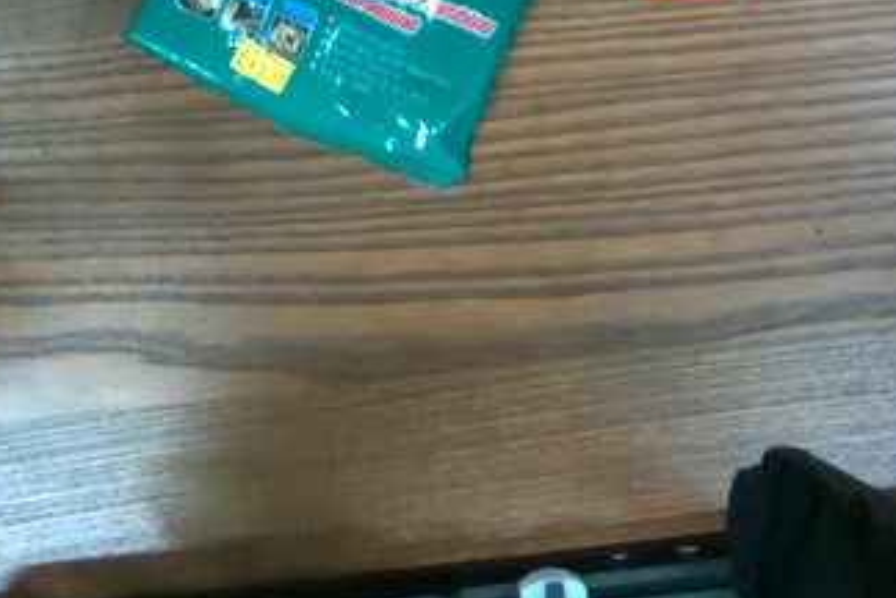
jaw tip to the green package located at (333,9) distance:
26 cm
